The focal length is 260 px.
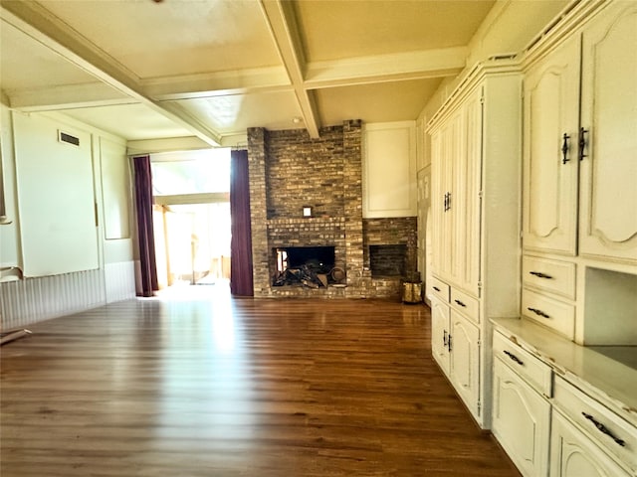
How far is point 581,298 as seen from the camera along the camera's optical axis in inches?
49.1

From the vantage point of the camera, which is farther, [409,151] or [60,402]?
[409,151]

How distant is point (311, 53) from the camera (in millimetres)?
3010

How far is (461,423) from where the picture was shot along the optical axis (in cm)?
181

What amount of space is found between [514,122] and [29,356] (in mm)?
5209

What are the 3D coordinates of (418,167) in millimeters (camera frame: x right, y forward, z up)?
(1869, 4938, 1330)

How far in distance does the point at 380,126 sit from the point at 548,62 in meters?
3.97

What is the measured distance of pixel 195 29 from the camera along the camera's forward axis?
102 inches

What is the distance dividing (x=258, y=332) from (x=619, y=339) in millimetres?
3318

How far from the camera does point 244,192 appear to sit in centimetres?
564

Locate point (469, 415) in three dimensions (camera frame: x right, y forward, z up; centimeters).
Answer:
(107, 187, -126)

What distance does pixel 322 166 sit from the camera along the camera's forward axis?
541 centimetres

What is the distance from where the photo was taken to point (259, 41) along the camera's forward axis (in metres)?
2.80

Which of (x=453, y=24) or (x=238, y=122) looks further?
(x=238, y=122)

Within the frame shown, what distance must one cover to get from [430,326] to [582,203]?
2.75 metres

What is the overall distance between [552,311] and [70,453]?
2985 mm

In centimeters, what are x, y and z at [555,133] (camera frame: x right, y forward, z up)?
(123, 137, 54)

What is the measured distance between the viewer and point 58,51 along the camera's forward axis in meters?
2.67

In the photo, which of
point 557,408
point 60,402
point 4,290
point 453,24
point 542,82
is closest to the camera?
point 557,408

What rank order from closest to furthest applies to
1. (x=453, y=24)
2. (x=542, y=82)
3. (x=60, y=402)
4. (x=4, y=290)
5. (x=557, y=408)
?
(x=557, y=408) < (x=542, y=82) < (x=60, y=402) < (x=453, y=24) < (x=4, y=290)

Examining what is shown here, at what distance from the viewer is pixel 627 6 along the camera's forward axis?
1.02 metres

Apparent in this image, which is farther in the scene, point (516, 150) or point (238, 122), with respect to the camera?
point (238, 122)

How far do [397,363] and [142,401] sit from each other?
2270mm
